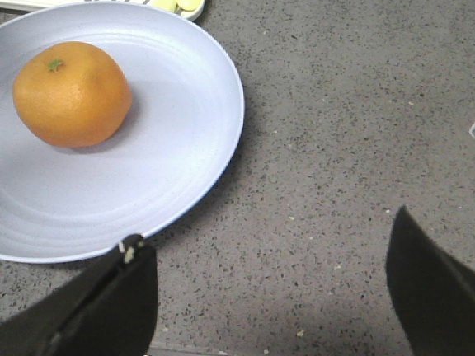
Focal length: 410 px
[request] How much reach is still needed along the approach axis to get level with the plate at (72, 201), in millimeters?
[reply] 151 millimeters
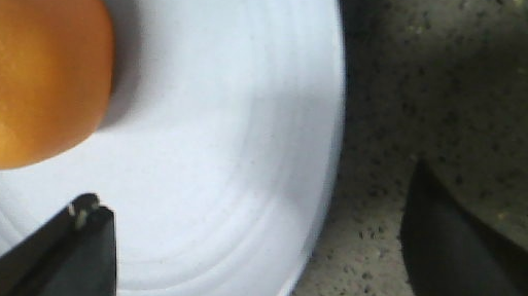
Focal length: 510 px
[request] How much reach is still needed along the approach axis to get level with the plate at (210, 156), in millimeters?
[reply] 61 millimeters
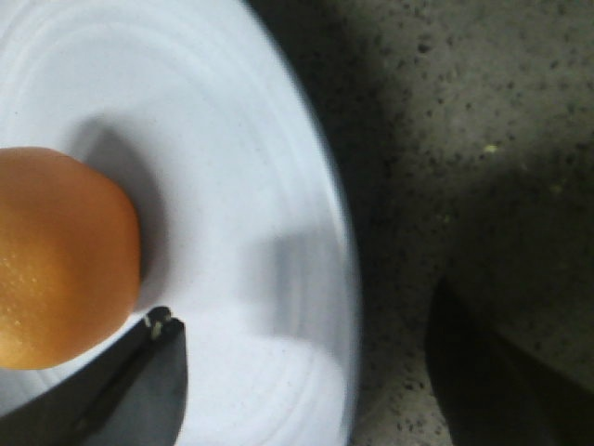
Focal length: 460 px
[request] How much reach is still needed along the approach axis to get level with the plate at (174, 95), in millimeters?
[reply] 56 millimeters
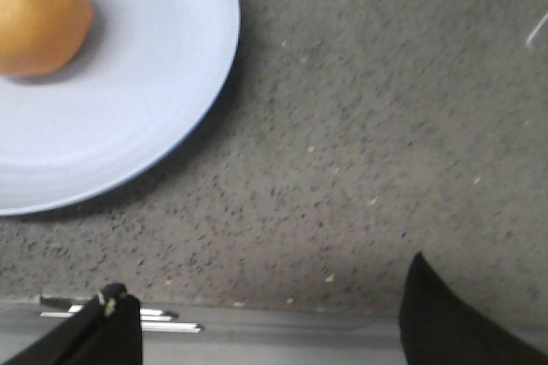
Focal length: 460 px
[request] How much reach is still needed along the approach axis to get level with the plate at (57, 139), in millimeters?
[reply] 149 millimeters
